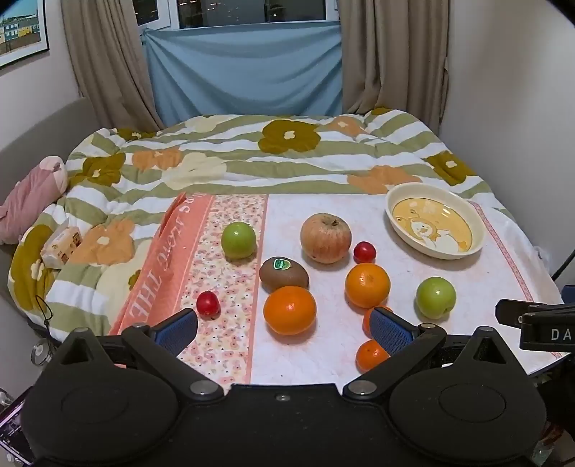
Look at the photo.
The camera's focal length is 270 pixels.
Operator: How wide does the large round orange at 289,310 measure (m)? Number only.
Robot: 0.060
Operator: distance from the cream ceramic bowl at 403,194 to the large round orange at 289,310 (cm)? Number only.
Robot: 34.2
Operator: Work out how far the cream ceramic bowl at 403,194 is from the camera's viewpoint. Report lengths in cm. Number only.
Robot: 48.0
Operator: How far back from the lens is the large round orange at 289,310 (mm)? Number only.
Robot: 290
